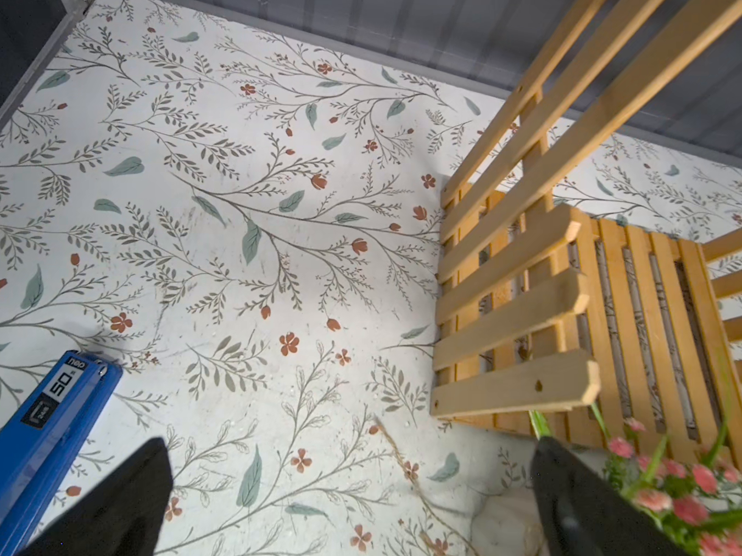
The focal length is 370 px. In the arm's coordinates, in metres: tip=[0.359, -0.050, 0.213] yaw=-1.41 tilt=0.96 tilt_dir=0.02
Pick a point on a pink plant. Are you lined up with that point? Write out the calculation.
Pink plant: at (687, 508)
Where the gripper would land if lowered vertically: (295, 451)
Offset right in the image ~ 0.152 m
Offset up in the image ~ -0.020 m
Image right, in the arm's axes = (cos(yaw), sin(yaw)) = (cos(-1.41), sin(-1.41)) = (0.160, -0.987)
Image up, in the arm's axes = (-sin(yaw), cos(yaw)) = (0.987, 0.160)
Move = offset right * image right + offset up * image up = 0.152 * (0.160, -0.987) + (-0.020) * (0.987, 0.160) = (0.005, -0.153) m
Target = tip + move = (0.359, -0.050) + (0.005, -0.153) = (0.364, -0.203) m
Length of the move = sqrt(0.005**2 + (-0.153)**2) = 0.153 m
Lined up (within 0.02 m)? 0.153 >= 0.02, so no
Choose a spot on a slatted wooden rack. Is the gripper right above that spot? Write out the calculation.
Slatted wooden rack: at (534, 265)
Where the gripper would land if lowered vertically: (295, 451)
Offset right in the image ~ 0.117 m
Offset up in the image ~ 0.087 m
Image right, in the arm's axes = (cos(yaw), sin(yaw)) = (cos(-1.41), sin(-1.41)) = (0.160, -0.987)
Image up, in the arm's axes = (-sin(yaw), cos(yaw)) = (0.987, 0.160)
Move = offset right * image right + offset up * image up = 0.117 * (0.160, -0.987) + 0.087 * (0.987, 0.160) = (0.105, -0.102) m
Target = tip + move = (0.359, -0.050) + (0.105, -0.102) = (0.464, -0.152) m
Length of the move = sqrt(0.105**2 + (-0.102)**2) = 0.146 m
Lined up (within 0.02 m)? 0.146 >= 0.02, so no
